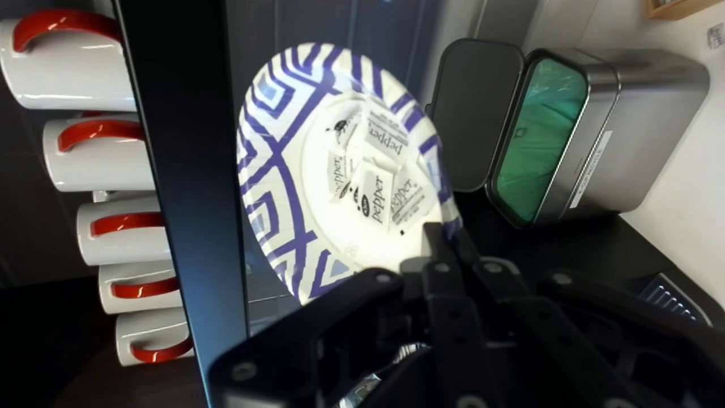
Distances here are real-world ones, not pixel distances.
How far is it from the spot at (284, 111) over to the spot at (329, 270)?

8.5cm

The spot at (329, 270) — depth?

22.1cm

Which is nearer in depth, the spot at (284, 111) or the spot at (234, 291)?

the spot at (284, 111)

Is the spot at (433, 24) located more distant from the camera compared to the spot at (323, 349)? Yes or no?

yes

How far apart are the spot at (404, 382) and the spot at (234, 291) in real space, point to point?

28.7cm

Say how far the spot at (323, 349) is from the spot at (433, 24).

63.2cm

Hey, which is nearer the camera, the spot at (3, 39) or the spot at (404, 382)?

the spot at (404, 382)

